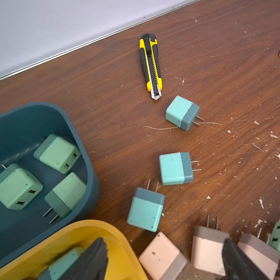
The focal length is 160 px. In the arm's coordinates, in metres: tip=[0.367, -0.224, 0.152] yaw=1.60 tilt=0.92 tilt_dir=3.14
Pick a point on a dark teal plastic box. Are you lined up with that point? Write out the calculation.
Dark teal plastic box: at (93, 179)
Going straight down, the gripper lands at: (158, 237)
Error right in the image ≈ -0.074 m
Error up in the image ≈ 0.055 m
Image right, in the arm's axes = (cos(yaw), sin(yaw)) = (cos(1.60), sin(1.60)) = (-0.029, 1.000)
Image up, in the arm's axes = (-sin(yaw), cos(yaw)) = (-1.000, -0.029)
Move = error right · image right + error up · image up = -0.074 · (-0.029, 1.000) + 0.055 · (-1.000, -0.029) = (-0.053, -0.076) m
Target = tip + move = (0.367, -0.224) + (-0.053, -0.076) = (0.314, -0.300) m
Distance to move = √((-0.053)² + (-0.076)²) = 0.093 m
Lined up (within 0.02 m)? 0.093 ≥ 0.02, so no
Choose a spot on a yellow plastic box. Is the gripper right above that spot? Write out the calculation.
Yellow plastic box: at (88, 225)
Going straight down, the gripper lands at: (158, 237)
Error right in the image ≈ -0.071 m
Error up in the image ≈ 0.011 m
Image right, in the arm's axes = (cos(yaw), sin(yaw)) = (cos(1.60), sin(1.60)) = (-0.029, 1.000)
Image up, in the arm's axes = (-sin(yaw), cos(yaw)) = (-1.000, -0.029)
Move = error right · image right + error up · image up = -0.071 · (-0.029, 1.000) + 0.011 · (-1.000, -0.029) = (-0.009, -0.071) m
Target = tip + move = (0.367, -0.224) + (-0.009, -0.071) = (0.358, -0.295) m
Distance to move = √((-0.009)² + (-0.071)²) = 0.072 m
Lined up (within 0.02 m)? 0.072 ≥ 0.02, so no
